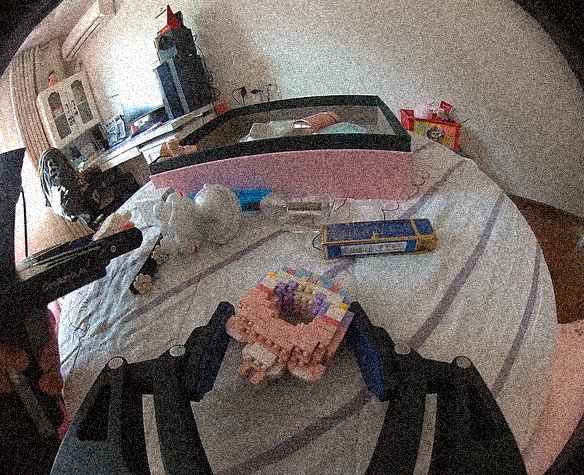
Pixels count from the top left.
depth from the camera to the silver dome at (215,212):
162 mm
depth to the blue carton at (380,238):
133 mm
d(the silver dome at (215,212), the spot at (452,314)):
172 mm
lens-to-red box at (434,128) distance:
852 mm
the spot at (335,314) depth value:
93 mm
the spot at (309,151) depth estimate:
169 mm
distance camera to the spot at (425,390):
51 mm
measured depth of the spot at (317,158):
172 mm
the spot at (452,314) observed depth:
98 mm
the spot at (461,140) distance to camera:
981 mm
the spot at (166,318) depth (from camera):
132 mm
